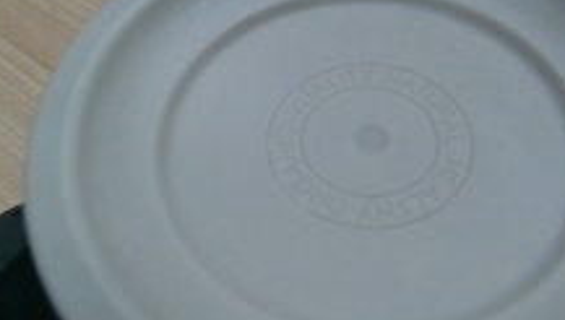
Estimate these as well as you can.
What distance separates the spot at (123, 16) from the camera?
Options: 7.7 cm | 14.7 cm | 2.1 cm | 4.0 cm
7.7 cm
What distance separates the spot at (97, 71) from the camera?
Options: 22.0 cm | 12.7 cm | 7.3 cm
7.3 cm
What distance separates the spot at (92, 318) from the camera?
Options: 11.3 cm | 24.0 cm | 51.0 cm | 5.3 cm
5.3 cm
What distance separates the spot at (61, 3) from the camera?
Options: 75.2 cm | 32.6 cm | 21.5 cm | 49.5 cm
21.5 cm
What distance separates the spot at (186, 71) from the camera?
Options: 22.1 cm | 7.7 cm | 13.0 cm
7.7 cm
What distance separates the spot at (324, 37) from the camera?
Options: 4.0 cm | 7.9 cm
7.9 cm
